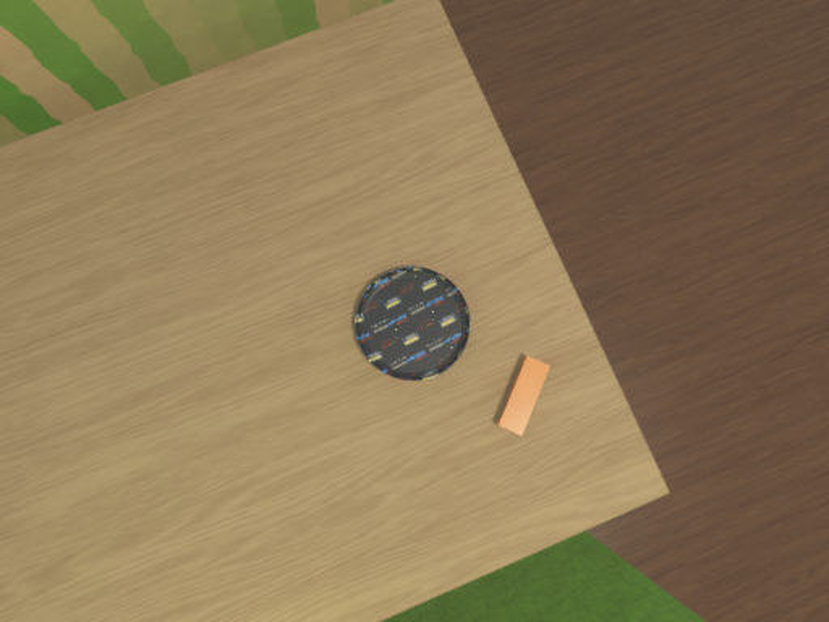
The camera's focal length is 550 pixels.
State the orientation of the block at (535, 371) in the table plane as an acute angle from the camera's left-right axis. 66°
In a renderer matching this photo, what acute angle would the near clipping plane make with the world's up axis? 81°
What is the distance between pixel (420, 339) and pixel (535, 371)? 14 centimeters
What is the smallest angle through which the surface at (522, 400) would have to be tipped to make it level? 0°
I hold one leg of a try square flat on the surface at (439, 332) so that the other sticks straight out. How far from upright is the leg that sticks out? 0°
